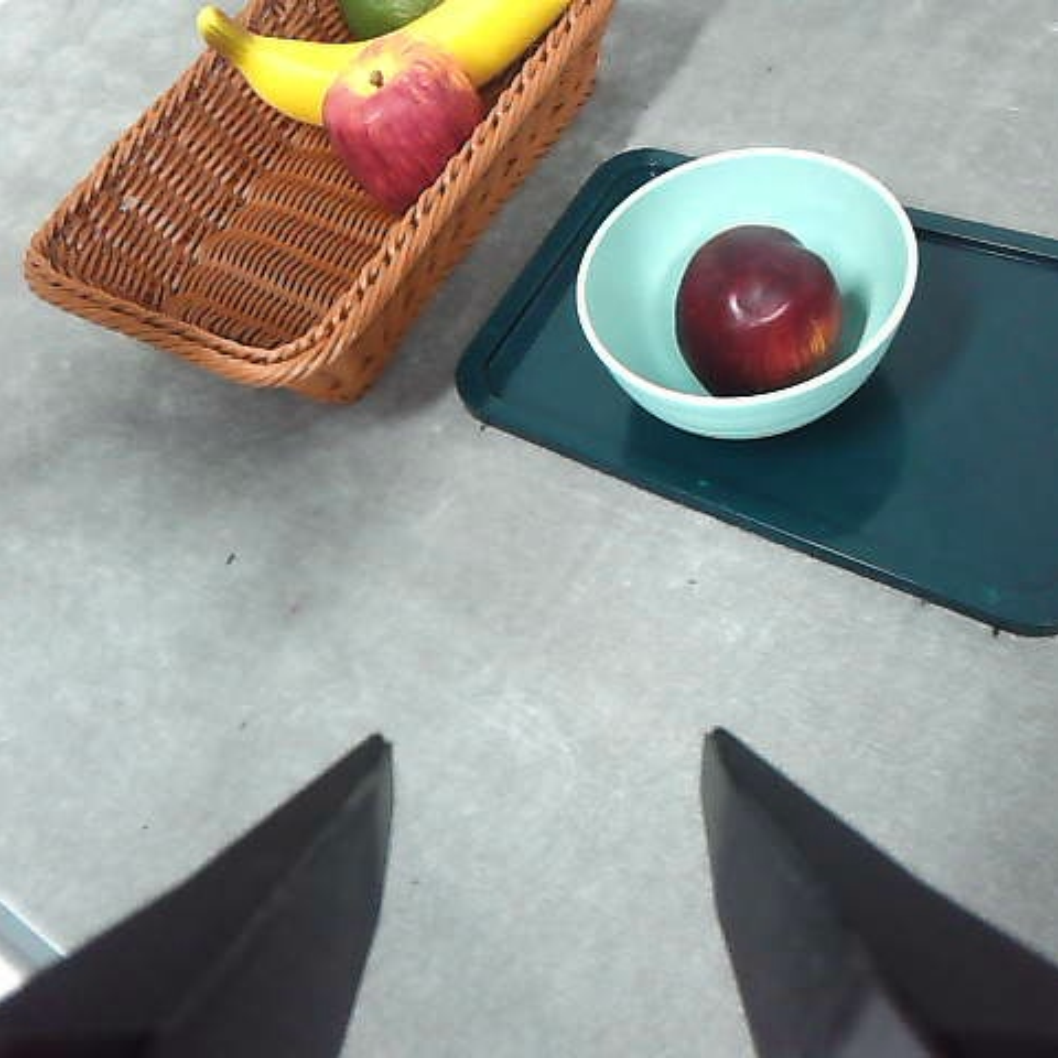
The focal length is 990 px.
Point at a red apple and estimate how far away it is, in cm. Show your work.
Position in the image: (757, 298)
Edge pixels: (677, 328), (837, 288)
Size in pixels = √((837 − 677)² + (328 − 288)²) = 165 px
Real size ≈ 5.9 cm
Distance from the camera = focal length × real size / size in pixels = 990 × 5.9 / 165 = 35.4 cm
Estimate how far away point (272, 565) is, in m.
0.420
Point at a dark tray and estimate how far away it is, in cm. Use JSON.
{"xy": [981, 479], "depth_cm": 35.9}
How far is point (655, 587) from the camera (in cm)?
37.3
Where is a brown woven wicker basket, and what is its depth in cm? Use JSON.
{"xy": [219, 241], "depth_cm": 51.7}
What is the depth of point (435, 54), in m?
0.444
